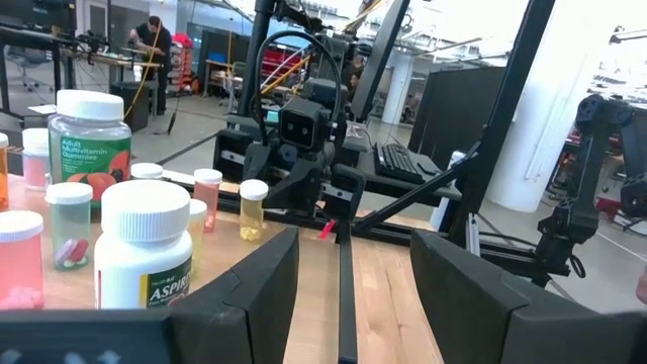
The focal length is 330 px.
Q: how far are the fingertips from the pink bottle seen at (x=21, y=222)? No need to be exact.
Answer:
20cm
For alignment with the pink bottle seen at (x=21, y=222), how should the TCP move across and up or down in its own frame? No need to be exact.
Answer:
18cm left and 3cm down
